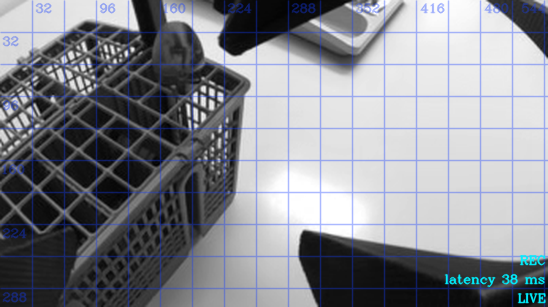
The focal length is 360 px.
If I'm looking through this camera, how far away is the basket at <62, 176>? 14.8 cm
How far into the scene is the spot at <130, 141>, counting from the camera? 18.1 cm
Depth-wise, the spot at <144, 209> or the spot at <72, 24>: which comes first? the spot at <144, 209>
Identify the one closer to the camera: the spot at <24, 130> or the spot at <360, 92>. the spot at <24, 130>
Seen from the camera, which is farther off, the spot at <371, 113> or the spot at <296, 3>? the spot at <371, 113>
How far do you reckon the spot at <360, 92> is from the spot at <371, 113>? 3.3 cm
